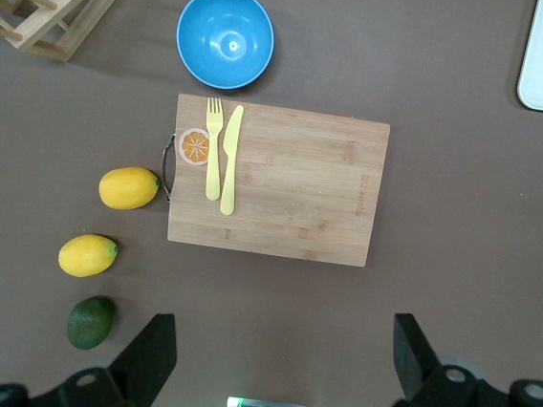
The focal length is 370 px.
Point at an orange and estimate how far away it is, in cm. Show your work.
Position in the image: (194, 144)
Edges: (193, 128), (193, 164)
Size in the image = 164 - 128 = 36 px
Physical size ~ 5.6 cm
Distance = focal length * physical size / size in the image = 370 * 5.6 / 36 = 57.6 cm
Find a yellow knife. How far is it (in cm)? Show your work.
Position in the image: (230, 141)
Edges: (224, 214), (235, 108)
Size in the image = sqrt((235 - 224)**2 + (214 - 108)**2) = 107 px
Physical size ~ 16.9 cm
Distance = focal length * physical size / size in the image = 370 * 16.9 / 107 = 58.4 cm
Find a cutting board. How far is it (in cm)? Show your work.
Position in the image: (309, 167)
Edges: (176, 166), (376, 196)
Size in the image = sqrt((376 - 176)**2 + (196 - 166)**2) = 202 px
Physical size ~ 32.2 cm
Distance = focal length * physical size / size in the image = 370 * 32.2 / 202 = 59.0 cm
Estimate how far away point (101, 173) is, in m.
0.596
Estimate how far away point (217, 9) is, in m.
0.531
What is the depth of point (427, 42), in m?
0.567
